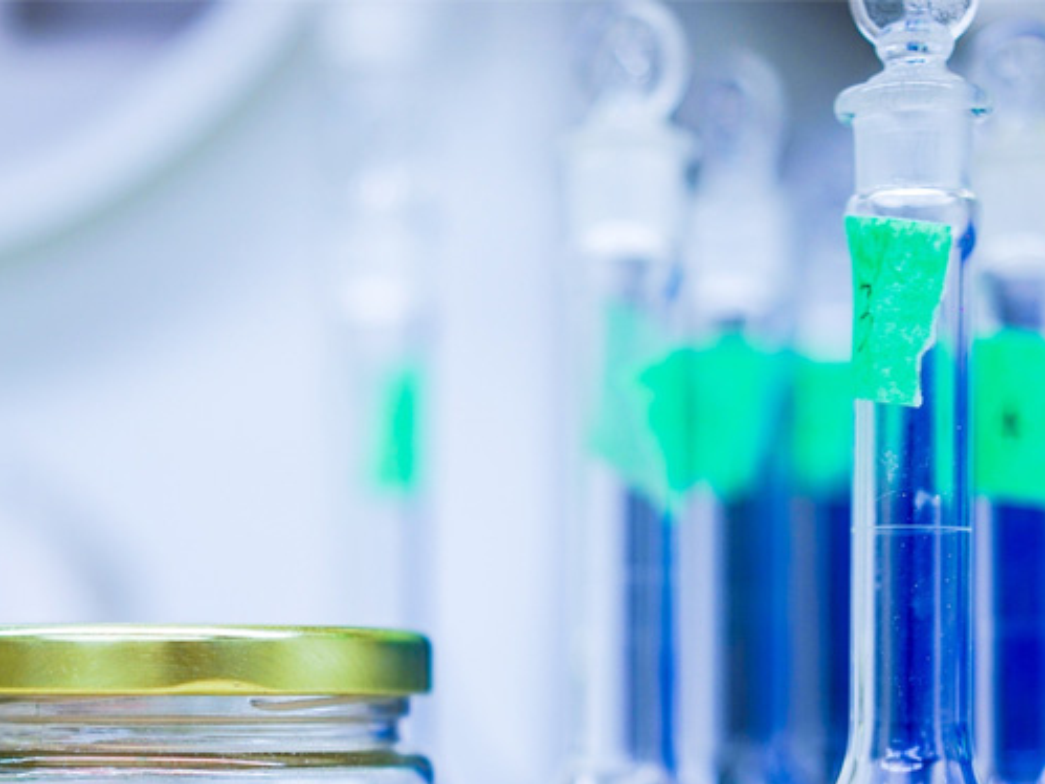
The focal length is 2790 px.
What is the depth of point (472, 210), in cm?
60.4
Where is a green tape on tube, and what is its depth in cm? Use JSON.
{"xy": [637, 405], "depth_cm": 45.2}
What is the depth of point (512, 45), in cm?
59.8
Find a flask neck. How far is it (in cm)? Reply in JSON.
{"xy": [918, 533], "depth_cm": 38.8}
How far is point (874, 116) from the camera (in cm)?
38.8
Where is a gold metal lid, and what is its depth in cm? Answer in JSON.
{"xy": [176, 659], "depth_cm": 39.3}
